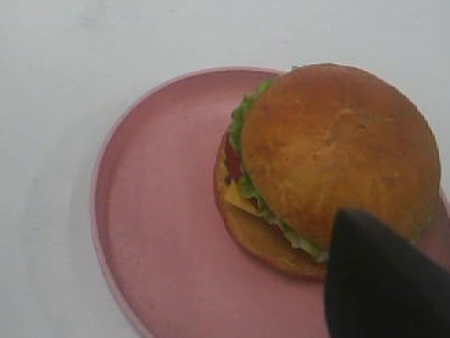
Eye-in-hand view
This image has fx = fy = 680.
Prompt: How far forward until the jaws are level with the pink plate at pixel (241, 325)? Measure in meters. Leave out the unit.
Response: 0.178

Prompt: What is the Euclidean distance from the gripper fingertips to the burger? Measure in meters. Leave out the unit.
Response: 0.223

Prompt: Which way, and how far, should the hand shift sideways to be centered on the pink plate? Measure in meters. Leave out the unit. Count right as positive.
Response: +0.055

